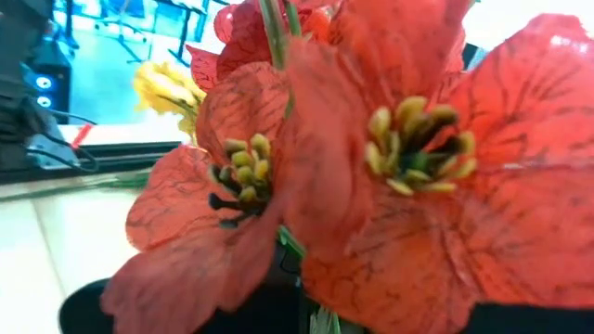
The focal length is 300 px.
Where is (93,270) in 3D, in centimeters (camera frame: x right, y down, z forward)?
(-26.2, 13.8, 38.6)

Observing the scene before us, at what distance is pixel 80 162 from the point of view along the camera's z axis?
512 millimetres

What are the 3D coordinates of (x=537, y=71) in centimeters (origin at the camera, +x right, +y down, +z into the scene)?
(4.3, -1.6, 5.3)

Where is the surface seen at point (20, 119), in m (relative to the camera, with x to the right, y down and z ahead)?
(-0.395, -0.064, 0.428)

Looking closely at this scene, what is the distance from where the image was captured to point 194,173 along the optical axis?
0.251 ft

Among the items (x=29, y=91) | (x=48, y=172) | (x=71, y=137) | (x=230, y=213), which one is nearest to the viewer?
(x=230, y=213)

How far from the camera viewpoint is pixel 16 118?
0.423 m

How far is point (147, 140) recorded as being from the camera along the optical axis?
2.229 feet

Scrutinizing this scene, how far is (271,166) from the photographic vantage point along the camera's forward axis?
0.217 feet

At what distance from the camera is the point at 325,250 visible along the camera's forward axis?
2.30 inches

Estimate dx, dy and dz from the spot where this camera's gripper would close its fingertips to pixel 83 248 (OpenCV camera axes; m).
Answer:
(-0.300, 0.097, 0.299)

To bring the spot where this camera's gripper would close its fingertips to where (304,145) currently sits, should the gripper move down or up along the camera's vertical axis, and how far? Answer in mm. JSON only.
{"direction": "up", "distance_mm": 22}

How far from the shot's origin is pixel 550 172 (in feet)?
0.160

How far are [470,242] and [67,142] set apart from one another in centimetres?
63.1

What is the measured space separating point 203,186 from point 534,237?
66 millimetres

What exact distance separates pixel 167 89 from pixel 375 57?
151 mm

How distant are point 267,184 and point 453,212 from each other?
0.037m

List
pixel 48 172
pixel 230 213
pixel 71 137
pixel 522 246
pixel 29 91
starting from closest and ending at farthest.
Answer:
pixel 522 246 < pixel 230 213 < pixel 29 91 < pixel 48 172 < pixel 71 137

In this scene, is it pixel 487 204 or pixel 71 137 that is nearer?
pixel 487 204

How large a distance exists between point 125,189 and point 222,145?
54.2 cm

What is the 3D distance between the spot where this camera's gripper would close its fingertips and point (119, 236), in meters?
0.443

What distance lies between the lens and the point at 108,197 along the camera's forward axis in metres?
0.503

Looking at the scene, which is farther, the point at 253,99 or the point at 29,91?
the point at 29,91

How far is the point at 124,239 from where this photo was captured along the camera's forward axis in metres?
0.443

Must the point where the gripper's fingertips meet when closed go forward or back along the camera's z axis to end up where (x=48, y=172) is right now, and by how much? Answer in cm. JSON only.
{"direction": "forward", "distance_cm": 37.2}

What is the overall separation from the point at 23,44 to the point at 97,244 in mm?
296

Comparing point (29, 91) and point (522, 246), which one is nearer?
point (522, 246)
